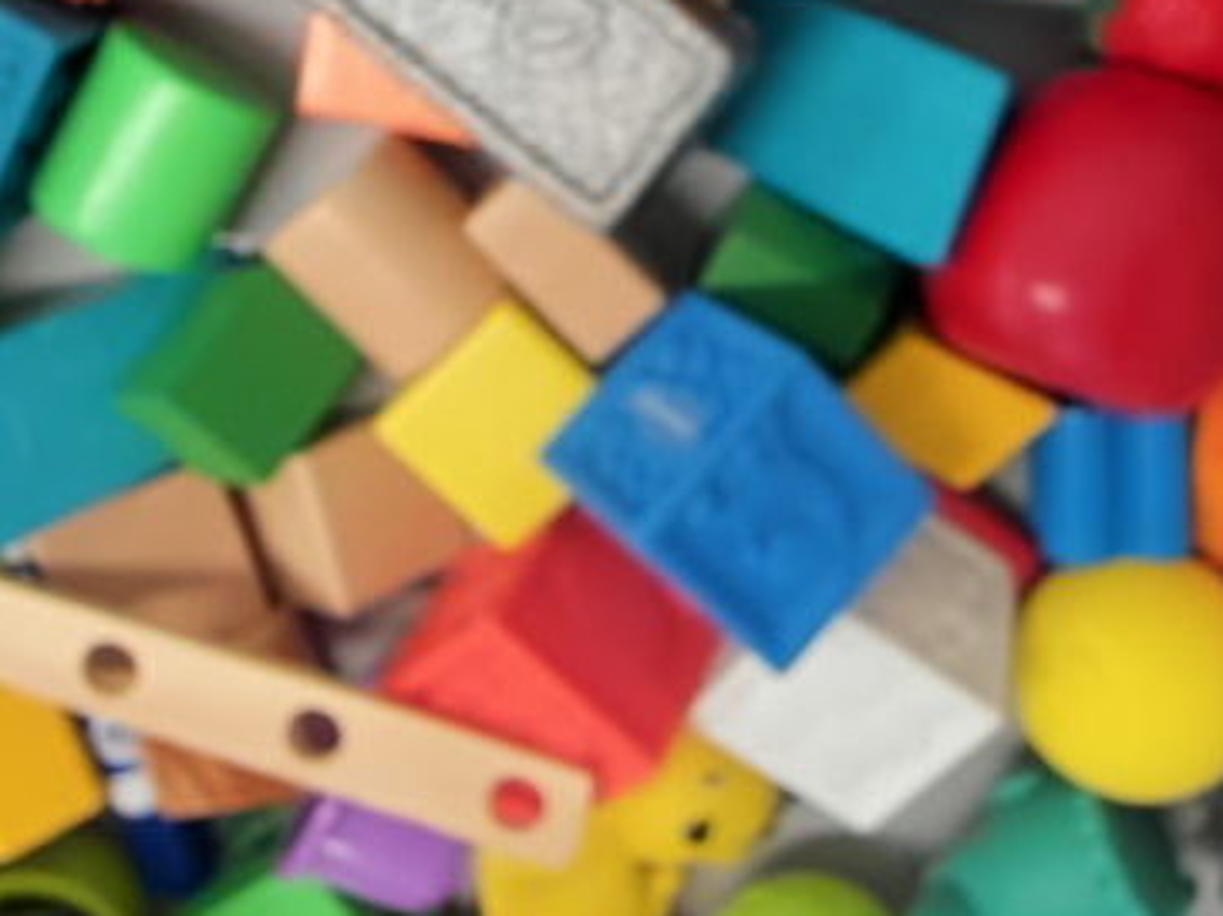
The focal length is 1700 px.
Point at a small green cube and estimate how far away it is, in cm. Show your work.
Location: (251, 372)
Endpoints: (173, 457), (307, 306)
Size in pixels = √((307 - 173)² + (457 - 306)²) = 202 px
Physical size ≈ 4.7 cm
Distance from the camera = focal length · physical size / size in pixels = 1700 · 4.7 / 202 = 39.6 cm
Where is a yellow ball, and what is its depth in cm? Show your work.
Location: (1143, 658)
Endpoints: (1143, 564), (1143, 803)
Size in pixels = 803 - 564 = 239 px
Physical size ≈ 5.6 cm
Distance from the camera = focal length · physical size / size in pixels = 1700 · 5.6 / 239 = 39.8 cm
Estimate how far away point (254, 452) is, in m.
0.391
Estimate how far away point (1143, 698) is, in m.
0.398
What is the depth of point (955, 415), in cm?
39.8
